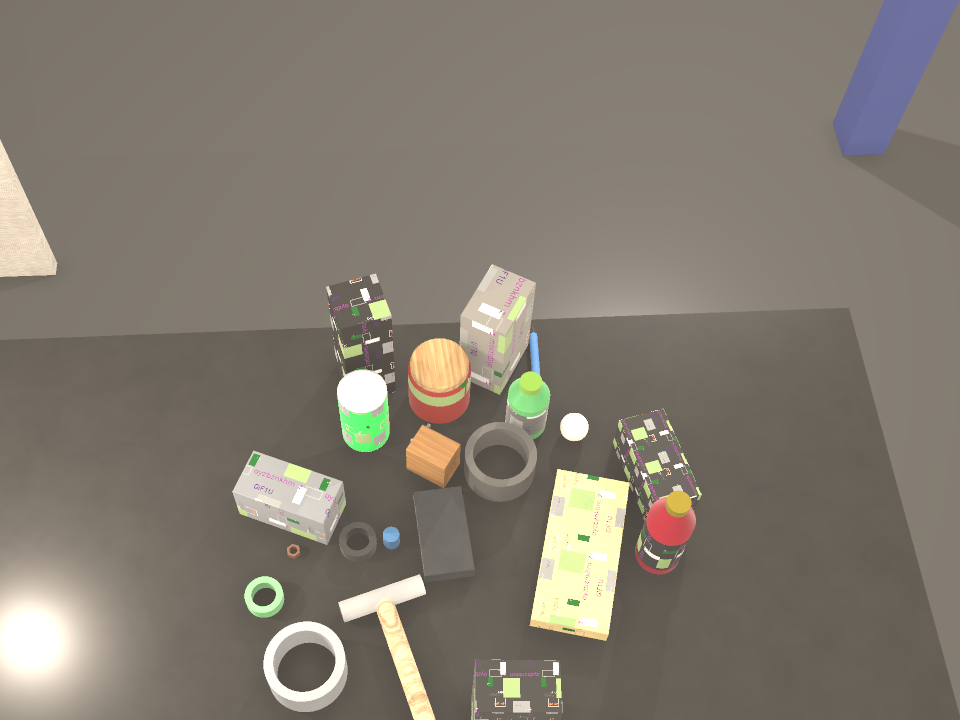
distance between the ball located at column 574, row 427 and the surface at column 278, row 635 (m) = 0.49
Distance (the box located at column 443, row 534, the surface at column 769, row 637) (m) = 0.44
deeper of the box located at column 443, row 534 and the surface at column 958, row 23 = surface at column 958, row 23
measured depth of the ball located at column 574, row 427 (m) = 1.64
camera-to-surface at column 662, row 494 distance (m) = 1.56
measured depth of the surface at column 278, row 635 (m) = 1.47
